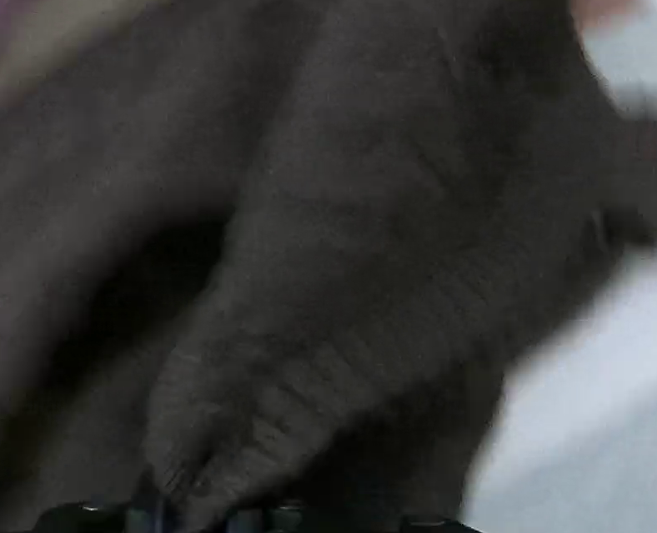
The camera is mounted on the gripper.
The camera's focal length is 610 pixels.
quick q: the spot at pixel 570,511 farther from cam than the spot at pixel 70,42? Answer: No.
What's the depth of the spot at pixel 649,234 in this frame? Tell me briefly. Answer: Estimated at 16.9 cm.
Please report the distance between the lens and the spot at pixel 621,3. Tell me briefly. Answer: Maybe 24.1 cm.
